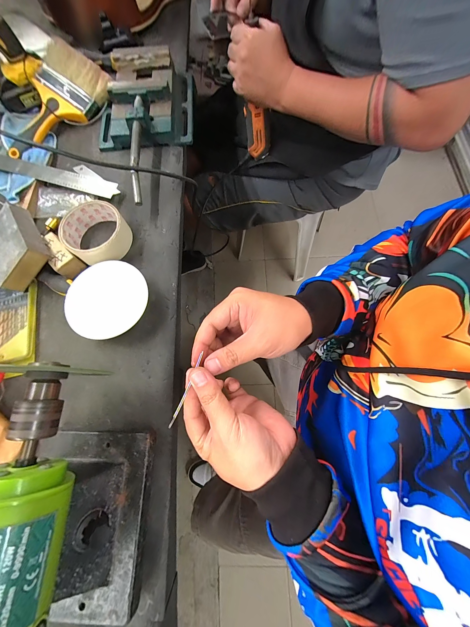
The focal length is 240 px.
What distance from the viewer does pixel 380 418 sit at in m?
0.224

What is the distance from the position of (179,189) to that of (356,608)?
515 mm

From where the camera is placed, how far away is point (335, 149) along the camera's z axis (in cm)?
53.3

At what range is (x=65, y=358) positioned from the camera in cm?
30.9

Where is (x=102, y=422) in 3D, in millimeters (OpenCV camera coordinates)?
(-158, 130, 282)

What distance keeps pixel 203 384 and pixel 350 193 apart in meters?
0.676

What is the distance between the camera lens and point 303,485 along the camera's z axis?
7.82 inches

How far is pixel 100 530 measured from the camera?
0.202 meters

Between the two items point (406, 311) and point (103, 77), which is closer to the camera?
point (406, 311)

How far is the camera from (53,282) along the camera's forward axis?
1.032 feet

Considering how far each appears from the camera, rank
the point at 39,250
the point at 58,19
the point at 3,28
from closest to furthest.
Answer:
the point at 39,250
the point at 3,28
the point at 58,19

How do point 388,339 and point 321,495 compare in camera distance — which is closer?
point 321,495

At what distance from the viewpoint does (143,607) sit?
8.95 inches

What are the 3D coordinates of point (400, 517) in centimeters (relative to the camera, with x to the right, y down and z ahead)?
(12.1, 14.9, 17.2)

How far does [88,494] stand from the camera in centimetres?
21.5

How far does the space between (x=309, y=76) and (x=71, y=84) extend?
418mm

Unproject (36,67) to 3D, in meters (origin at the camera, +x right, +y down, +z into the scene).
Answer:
(-0.354, -0.438, 0.421)

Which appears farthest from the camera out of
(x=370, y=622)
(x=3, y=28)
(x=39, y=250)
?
(x=3, y=28)

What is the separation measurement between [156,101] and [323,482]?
1.935 feet

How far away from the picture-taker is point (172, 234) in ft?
1.187

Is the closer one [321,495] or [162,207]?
[321,495]

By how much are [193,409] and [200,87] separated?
140.7 centimetres

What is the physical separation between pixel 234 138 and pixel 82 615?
886 mm
